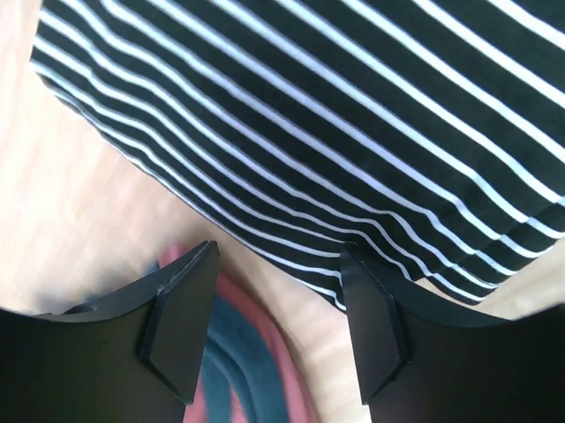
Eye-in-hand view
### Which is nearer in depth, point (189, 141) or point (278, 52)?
point (278, 52)

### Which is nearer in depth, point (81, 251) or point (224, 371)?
point (224, 371)

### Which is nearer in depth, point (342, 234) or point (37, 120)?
point (342, 234)

